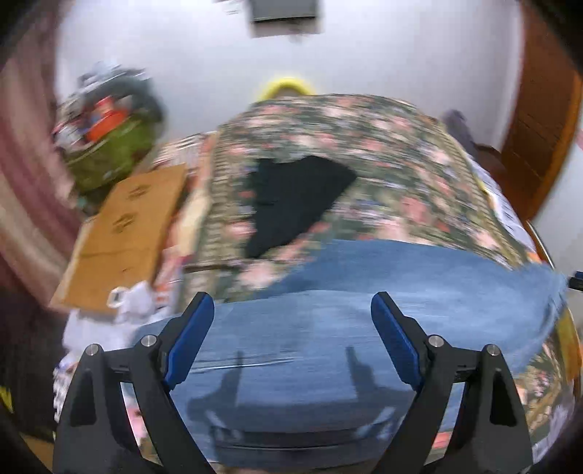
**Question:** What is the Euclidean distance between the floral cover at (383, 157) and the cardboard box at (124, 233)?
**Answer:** It's about 667 mm.

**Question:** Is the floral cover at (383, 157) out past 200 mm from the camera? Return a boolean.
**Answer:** true

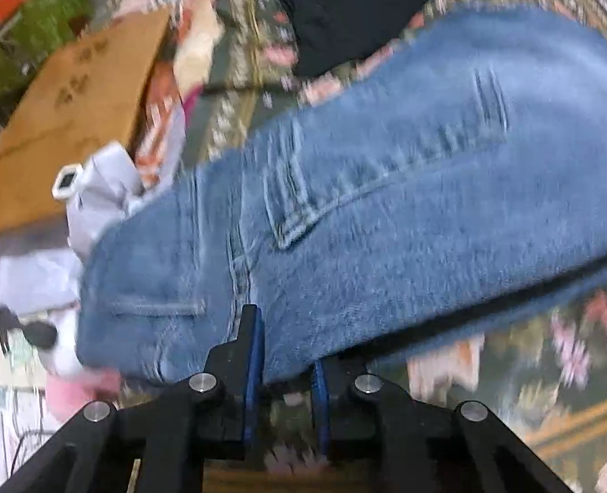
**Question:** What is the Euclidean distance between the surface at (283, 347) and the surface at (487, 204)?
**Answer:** It's about 85 mm.

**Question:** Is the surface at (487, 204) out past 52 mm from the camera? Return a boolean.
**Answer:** true

